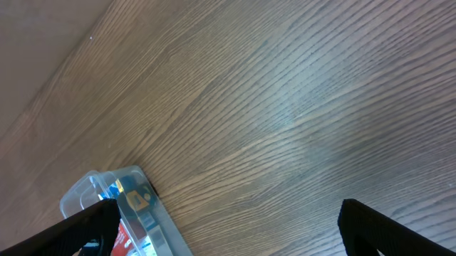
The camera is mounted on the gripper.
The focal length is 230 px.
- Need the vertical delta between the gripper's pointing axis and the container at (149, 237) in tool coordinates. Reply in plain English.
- The gripper's vertical error to the container, expressed in its own frame, is 264mm down.
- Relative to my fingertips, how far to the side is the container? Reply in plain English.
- The TCP must translate sideways to align with the container, by 131mm left.
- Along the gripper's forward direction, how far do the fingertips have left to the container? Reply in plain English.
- Depth-wise, along the approach, the container lies in front of the fingers by 205mm.
